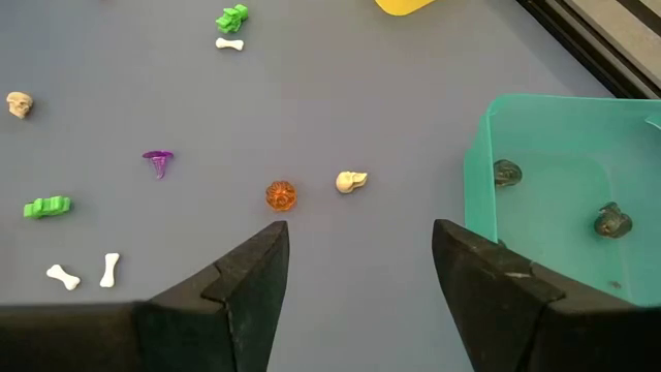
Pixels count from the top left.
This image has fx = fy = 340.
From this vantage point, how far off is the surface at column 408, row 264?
246 millimeters.
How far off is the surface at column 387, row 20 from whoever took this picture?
316 millimeters.
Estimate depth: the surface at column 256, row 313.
74 millimeters.
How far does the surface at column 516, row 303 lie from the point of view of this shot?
66 millimeters.
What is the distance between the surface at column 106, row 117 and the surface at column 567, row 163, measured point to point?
389 millimeters.
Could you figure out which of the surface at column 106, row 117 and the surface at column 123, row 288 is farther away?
The surface at column 106, row 117.
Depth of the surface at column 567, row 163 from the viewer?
262 millimeters.
